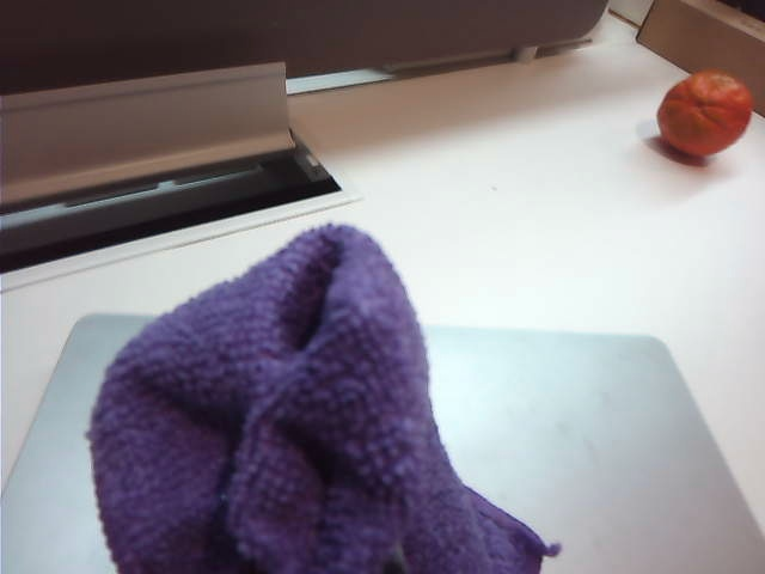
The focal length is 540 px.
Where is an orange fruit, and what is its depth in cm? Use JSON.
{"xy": [705, 113], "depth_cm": 48.3}
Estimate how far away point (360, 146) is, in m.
0.458
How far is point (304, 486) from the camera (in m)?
0.077
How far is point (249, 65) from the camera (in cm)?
41.9
